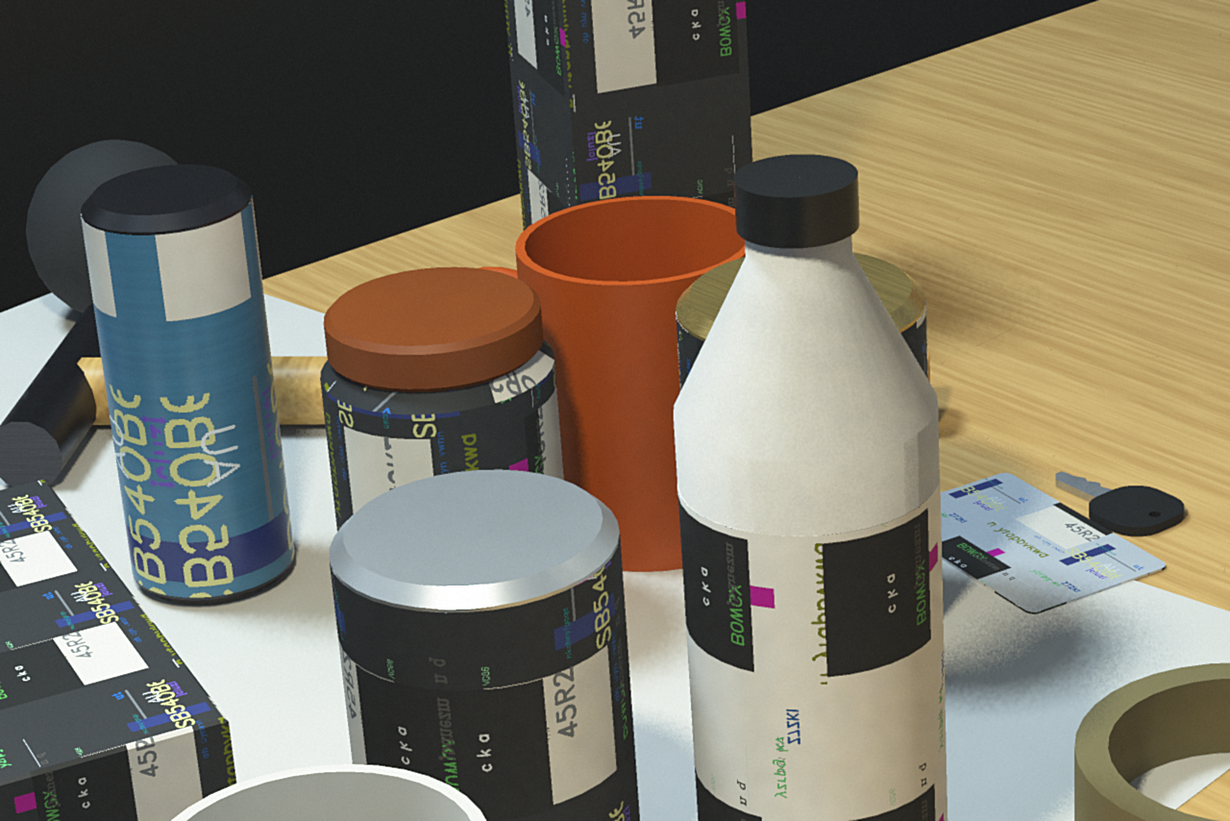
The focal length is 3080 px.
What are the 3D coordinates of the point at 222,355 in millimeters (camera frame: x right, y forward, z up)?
(-122, 956, 17)

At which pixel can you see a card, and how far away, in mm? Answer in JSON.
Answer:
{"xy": [1033, 545], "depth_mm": 990}

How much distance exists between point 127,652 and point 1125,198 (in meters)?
0.63

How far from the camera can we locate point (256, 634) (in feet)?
3.18

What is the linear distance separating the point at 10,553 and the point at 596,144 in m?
0.36

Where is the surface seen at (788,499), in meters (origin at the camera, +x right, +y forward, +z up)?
(0.042, 0.741, -0.021)

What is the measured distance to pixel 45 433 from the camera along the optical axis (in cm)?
106.8

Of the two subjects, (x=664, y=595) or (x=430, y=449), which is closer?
(x=430, y=449)

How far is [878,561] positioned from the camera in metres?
0.75

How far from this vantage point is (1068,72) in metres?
1.42

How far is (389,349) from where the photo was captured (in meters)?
0.91

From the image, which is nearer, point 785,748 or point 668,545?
point 785,748

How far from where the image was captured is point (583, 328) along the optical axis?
3.156 ft

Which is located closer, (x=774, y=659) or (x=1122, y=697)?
(x=774, y=659)

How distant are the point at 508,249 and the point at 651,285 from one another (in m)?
0.32

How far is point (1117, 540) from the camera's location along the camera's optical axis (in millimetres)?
990

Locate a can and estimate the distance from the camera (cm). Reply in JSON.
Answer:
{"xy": [189, 382], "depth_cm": 95.5}

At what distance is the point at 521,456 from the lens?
3.037 ft

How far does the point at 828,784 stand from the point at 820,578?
0.192 ft
